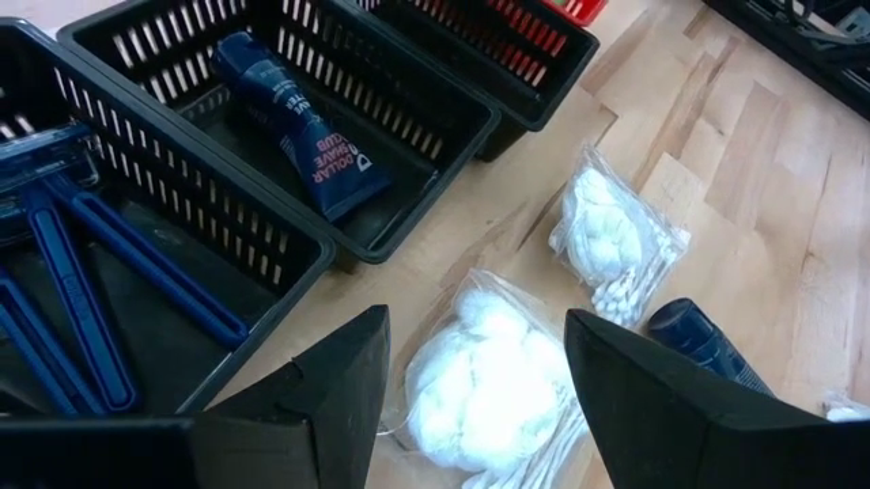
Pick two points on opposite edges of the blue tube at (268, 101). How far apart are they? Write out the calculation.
True span ≈ 10.2 cm
Edges: (218, 48), (362, 202)
Span in the image = √((362 − 218)² + (202 − 48)²) = 211 px
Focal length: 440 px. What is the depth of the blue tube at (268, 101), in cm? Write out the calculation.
Distance = focal length × true span ÷ span in the image = 440 × 10.2 ÷ 211 = 21.3 cm
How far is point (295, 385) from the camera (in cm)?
6.7
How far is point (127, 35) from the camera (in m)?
0.187
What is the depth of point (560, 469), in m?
0.189
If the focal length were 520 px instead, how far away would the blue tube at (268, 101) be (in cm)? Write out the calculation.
Distance = focal length × true span ÷ span in the image = 520 × 10.2 ÷ 211 = 25.1 cm
